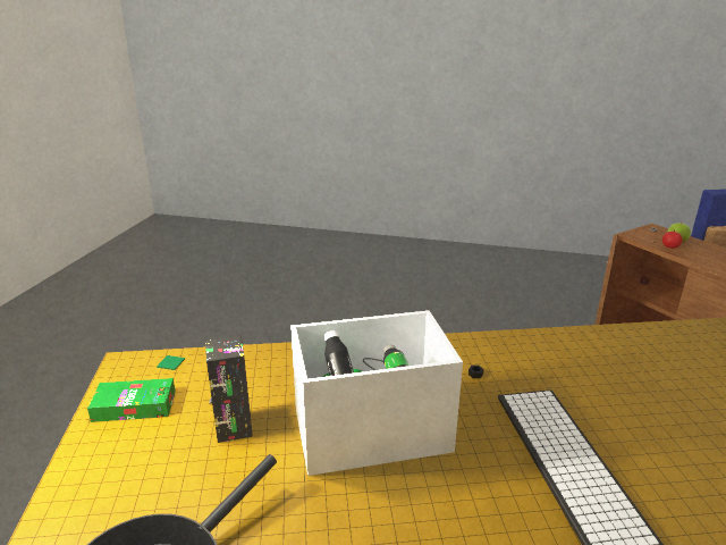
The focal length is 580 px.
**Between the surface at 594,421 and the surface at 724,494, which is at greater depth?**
surface at 594,421

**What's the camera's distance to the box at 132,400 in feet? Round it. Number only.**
4

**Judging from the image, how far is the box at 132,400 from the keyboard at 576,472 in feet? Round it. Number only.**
3

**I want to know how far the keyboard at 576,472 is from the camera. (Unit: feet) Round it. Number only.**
4

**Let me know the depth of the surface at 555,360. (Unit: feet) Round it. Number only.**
5

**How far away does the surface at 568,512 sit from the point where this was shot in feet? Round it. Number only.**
3

